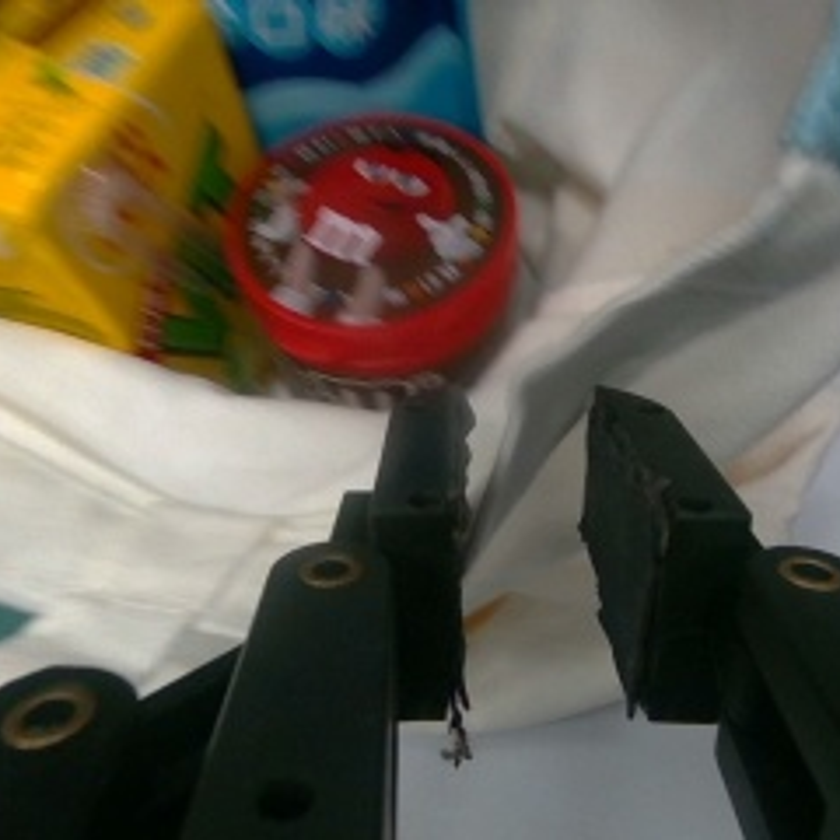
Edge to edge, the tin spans 6.3 centimetres.
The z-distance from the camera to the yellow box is 12.9 centimetres.
